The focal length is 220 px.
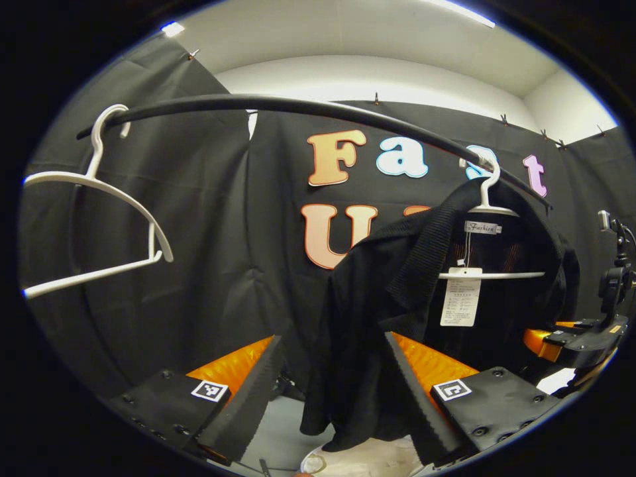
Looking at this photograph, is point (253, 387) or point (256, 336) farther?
point (256, 336)

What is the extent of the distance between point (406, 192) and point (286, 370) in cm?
132.4

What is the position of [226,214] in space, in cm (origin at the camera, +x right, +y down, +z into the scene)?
(-43.7, -12.7, 93.7)

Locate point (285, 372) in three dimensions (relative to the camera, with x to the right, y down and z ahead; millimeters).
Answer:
(-224, 941, 1062)

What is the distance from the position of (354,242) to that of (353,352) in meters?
0.71

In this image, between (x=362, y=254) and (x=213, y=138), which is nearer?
(x=362, y=254)

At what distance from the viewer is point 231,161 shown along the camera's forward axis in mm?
991

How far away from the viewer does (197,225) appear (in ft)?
2.45

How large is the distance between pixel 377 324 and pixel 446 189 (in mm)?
881

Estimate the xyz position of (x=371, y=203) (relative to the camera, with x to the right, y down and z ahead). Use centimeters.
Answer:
(24.3, -18.2, 93.9)

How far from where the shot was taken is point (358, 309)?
0.915 feet

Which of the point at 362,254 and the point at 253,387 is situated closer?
the point at 253,387

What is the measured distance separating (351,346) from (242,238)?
36.16 inches

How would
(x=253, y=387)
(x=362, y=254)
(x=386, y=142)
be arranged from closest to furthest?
(x=253, y=387), (x=362, y=254), (x=386, y=142)

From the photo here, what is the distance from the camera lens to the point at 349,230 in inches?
37.92

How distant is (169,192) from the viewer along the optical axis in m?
0.59

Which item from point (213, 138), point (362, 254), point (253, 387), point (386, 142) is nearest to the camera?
point (253, 387)

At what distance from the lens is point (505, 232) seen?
21.0cm

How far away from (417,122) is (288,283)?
1226 millimetres

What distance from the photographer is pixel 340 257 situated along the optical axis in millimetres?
971

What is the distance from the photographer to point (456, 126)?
2.752 ft

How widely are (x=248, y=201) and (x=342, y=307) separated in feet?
3.27

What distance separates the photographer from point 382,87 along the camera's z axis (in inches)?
39.79
